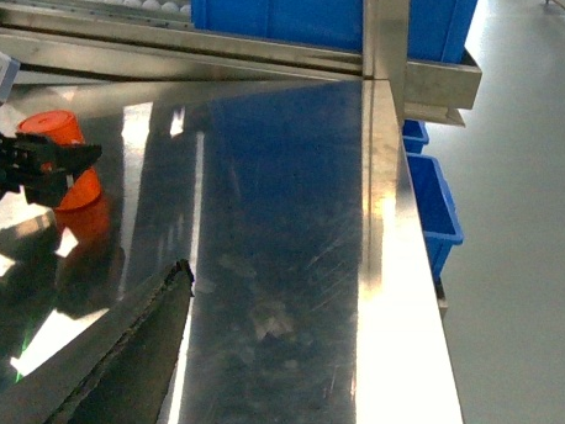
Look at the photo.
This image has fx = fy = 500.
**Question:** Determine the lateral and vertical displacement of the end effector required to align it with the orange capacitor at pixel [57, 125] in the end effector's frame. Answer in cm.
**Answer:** In the end effector's frame, pointing the fingers straight at the orange capacitor at pixel [57, 125] calls for a shift of 26.0 cm left and 11.3 cm down.

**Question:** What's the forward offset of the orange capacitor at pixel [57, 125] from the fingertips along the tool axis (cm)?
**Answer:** The along-axis distance from the fingertips to the orange capacitor at pixel [57, 125] works out to 30.4 cm.

